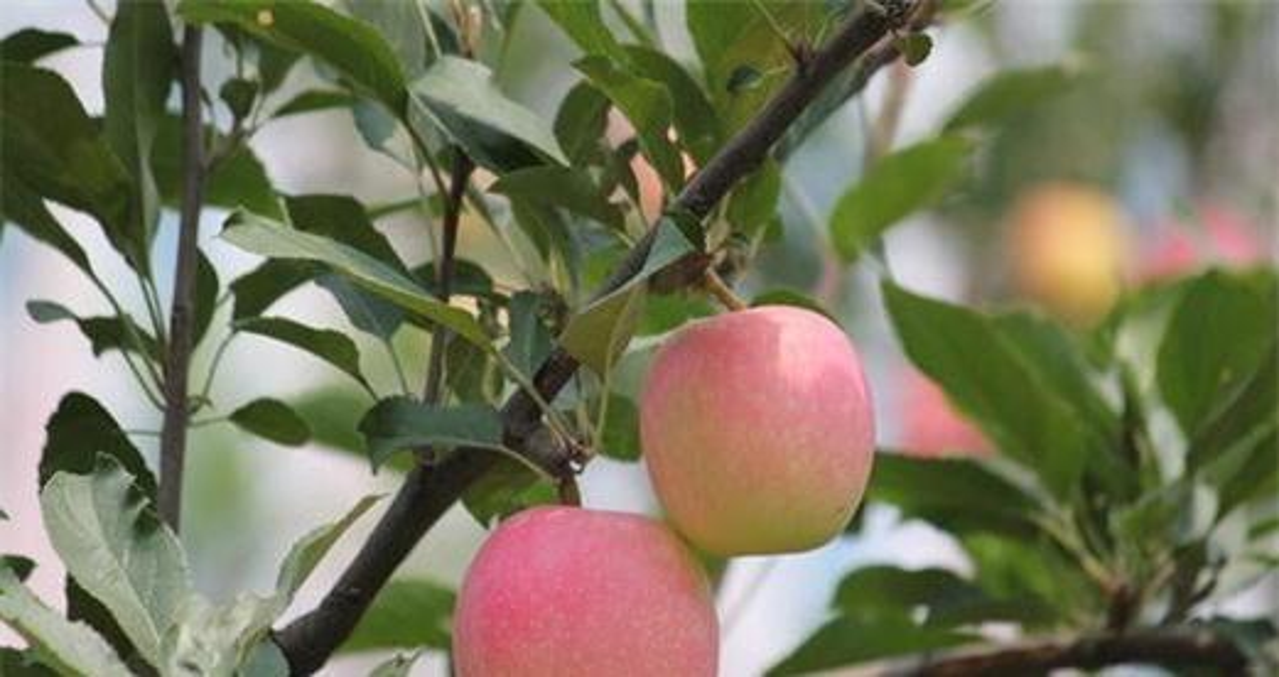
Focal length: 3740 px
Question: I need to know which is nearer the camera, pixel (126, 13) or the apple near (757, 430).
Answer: the apple near (757, 430)

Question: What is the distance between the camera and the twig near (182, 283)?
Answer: 131.2 cm

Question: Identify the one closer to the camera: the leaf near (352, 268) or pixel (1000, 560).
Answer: the leaf near (352, 268)

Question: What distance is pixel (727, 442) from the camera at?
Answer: 114.1 cm

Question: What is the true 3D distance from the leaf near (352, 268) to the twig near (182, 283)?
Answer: 17.9 cm

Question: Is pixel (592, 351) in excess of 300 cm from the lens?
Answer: no

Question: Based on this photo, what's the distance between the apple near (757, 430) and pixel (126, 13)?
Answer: 32.6 cm

